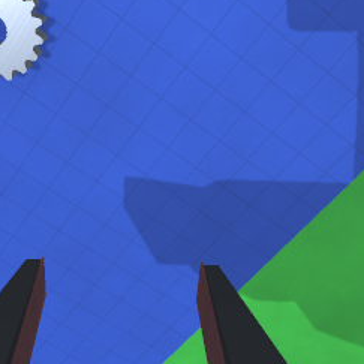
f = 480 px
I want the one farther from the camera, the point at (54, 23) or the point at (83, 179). The point at (83, 179)
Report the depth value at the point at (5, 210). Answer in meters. 0.216 m
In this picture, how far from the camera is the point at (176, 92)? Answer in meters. 0.200 m
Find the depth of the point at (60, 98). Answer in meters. 0.196 m
